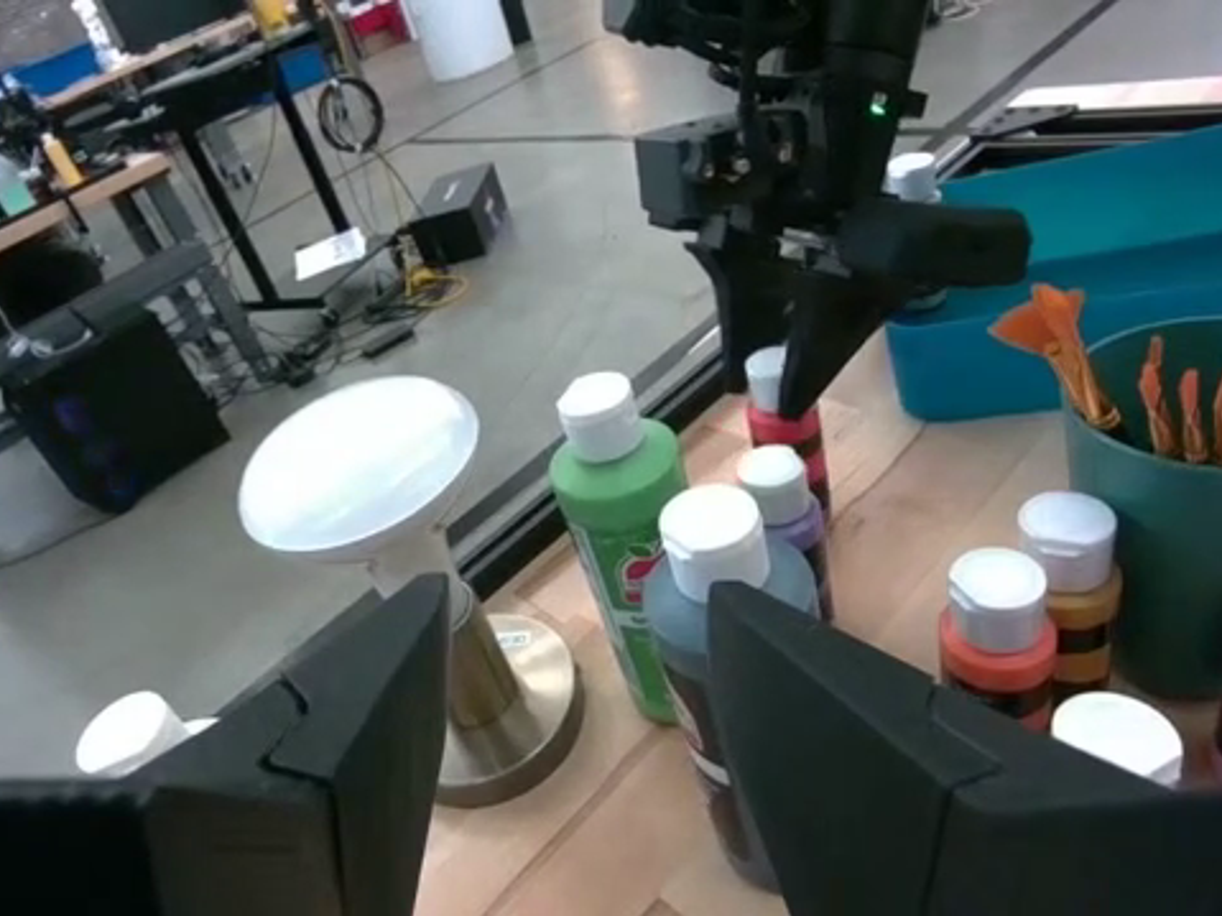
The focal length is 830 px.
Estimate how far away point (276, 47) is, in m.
2.802
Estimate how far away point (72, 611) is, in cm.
221.9
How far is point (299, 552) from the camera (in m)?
0.278
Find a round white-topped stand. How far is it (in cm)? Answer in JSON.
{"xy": [358, 468], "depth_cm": 29.7}
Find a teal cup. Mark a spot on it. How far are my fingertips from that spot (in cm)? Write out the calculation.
Where the fingertips would meet: pixel (581, 611), depth ≈ 11.0 cm
Teal cup: pixel (1207, 519), depth ≈ 24.5 cm
Ahead = object depth − fingertip depth = 24.5 − 11.0 = 13.5 cm
Right of the fingertips ≈ 20.1 cm
Down from the fingertips ≈ -0.3 cm
Total distance = √(ahead² + right² + down²) = √(13.5² + 20.1² + (-0.3)²) = 24.2 cm
